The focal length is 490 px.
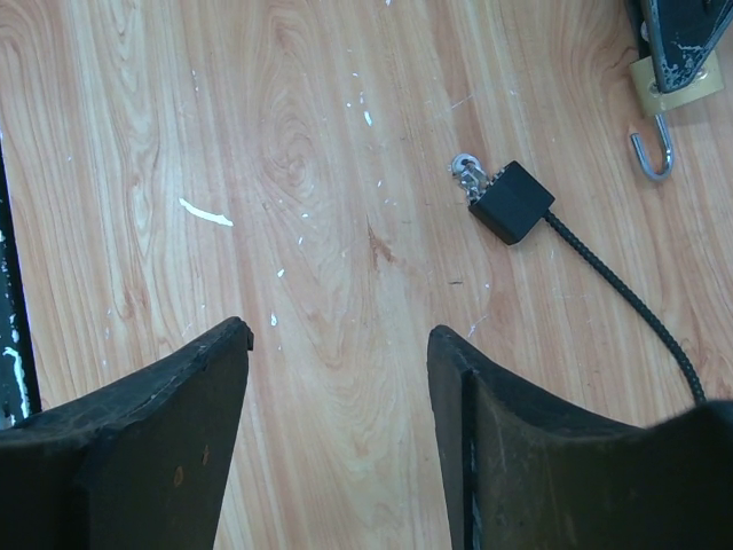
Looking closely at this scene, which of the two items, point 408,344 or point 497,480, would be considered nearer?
point 497,480

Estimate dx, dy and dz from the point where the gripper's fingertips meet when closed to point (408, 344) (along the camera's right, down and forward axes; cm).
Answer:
(3.2, 2.1, 12.3)

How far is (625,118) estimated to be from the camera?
28.0cm

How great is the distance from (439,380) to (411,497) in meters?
0.172

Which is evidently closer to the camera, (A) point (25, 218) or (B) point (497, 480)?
(B) point (497, 480)

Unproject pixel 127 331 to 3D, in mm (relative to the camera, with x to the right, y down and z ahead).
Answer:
(-134, 32, 272)

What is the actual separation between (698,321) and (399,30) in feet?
0.771

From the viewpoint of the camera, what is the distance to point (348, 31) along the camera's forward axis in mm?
282

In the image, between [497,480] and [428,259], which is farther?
[428,259]

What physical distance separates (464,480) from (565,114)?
24.5cm

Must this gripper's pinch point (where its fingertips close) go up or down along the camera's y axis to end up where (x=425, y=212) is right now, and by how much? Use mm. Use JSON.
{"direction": "up", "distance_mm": 52}

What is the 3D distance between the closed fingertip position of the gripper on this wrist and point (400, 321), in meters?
0.127

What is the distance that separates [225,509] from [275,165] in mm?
192

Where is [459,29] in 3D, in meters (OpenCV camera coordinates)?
(0.054, -0.142, 0.283)

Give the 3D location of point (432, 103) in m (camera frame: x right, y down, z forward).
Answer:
(0.037, -0.098, 0.280)

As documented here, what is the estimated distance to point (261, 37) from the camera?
28.2 centimetres

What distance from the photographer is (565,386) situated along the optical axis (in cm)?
27.2

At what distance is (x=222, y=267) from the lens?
274 millimetres

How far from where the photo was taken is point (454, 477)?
0.108 meters

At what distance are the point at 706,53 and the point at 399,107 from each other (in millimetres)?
150

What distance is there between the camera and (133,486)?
0.074m

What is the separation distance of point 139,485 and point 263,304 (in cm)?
19.9

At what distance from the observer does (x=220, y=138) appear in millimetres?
278

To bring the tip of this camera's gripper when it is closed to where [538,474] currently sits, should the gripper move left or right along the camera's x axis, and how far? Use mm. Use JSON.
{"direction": "right", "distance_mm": 29}

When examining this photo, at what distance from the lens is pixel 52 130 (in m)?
0.278
